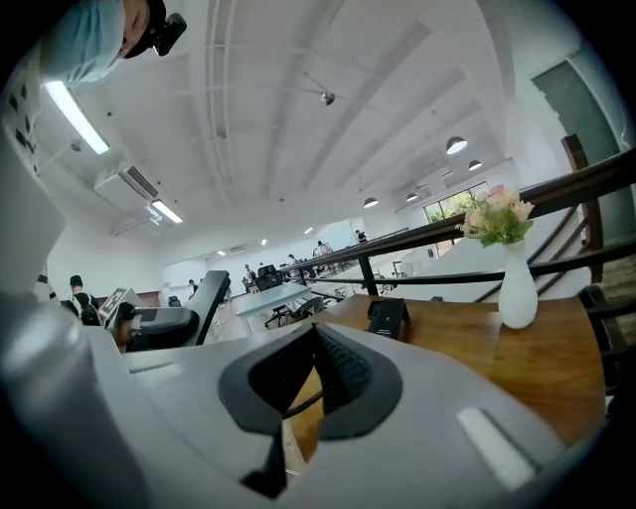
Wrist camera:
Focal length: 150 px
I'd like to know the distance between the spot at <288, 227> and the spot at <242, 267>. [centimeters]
230.0 cm.
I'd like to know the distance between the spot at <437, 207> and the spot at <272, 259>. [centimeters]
684.0 cm.
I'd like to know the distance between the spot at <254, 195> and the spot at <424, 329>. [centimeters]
533.1 cm.
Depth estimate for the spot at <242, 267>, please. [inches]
209.1 in.
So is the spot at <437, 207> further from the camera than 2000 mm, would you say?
Yep.
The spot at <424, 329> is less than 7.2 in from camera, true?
Nope.
